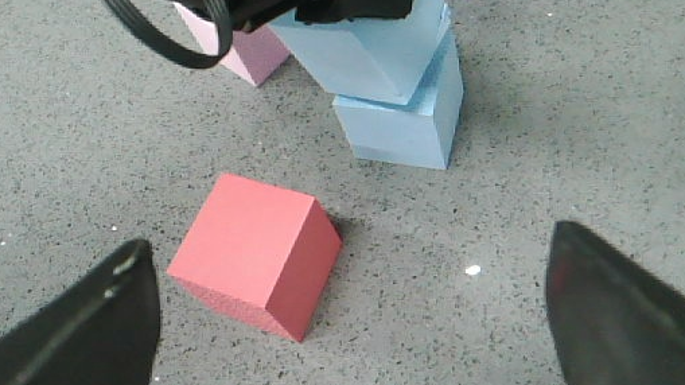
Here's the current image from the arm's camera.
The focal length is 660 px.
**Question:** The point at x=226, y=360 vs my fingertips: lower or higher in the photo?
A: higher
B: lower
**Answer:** B: lower

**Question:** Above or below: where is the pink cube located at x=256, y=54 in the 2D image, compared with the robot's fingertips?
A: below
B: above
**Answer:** B: above

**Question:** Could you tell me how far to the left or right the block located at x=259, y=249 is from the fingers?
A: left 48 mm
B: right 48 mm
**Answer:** A: left 48 mm

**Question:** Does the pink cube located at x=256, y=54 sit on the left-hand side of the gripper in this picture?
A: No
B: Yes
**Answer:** B: Yes

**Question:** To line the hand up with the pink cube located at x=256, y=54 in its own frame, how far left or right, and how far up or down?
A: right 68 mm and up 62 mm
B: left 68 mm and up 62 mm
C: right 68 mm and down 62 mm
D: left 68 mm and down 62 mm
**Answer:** D: left 68 mm and down 62 mm

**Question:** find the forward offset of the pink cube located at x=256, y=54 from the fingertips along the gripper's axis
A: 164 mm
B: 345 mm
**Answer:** B: 345 mm

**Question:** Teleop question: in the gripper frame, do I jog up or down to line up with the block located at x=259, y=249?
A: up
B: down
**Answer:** B: down

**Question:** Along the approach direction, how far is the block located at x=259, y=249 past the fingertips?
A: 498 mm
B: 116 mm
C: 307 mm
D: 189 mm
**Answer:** D: 189 mm

